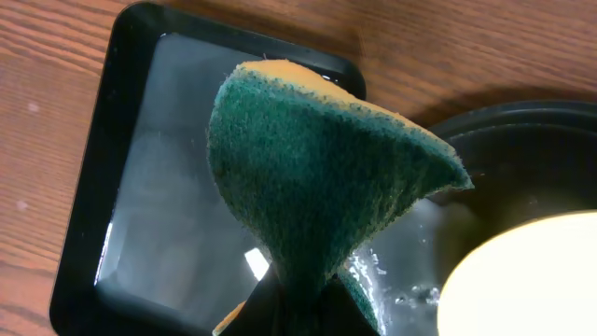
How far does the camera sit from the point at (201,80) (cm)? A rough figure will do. 25 centimetres.
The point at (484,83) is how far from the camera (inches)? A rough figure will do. 9 inches.
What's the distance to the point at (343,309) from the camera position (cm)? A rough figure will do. 7 centimetres.
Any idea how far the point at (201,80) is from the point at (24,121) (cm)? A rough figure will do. 17 centimetres.
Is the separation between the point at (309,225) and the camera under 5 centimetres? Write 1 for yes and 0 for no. 0
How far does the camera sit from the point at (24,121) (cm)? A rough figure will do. 27 centimetres.
